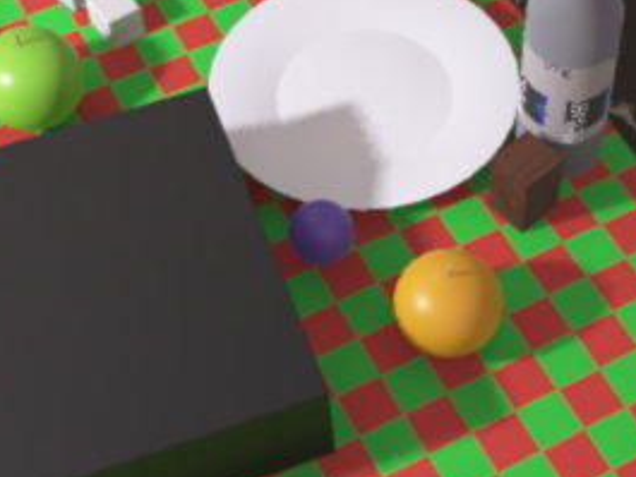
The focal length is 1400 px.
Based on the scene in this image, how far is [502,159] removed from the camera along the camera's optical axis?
0.90 metres

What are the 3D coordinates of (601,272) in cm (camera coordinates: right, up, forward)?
(18.5, -2.2, 91.1)

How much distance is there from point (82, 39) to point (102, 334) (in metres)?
0.32

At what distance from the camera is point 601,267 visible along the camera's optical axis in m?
0.91

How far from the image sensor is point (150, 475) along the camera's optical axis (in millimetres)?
792

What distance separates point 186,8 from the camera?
1.06 m

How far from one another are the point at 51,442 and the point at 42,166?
19.1cm

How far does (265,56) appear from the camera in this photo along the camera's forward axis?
1020mm

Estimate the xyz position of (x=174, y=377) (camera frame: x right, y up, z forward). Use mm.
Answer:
(-80, -77, 797)

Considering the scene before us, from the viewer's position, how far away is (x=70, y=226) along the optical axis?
0.86 metres

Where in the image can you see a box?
(63, 341)

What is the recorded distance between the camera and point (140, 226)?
2.810 feet

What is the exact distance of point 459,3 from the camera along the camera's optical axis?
1.03 meters
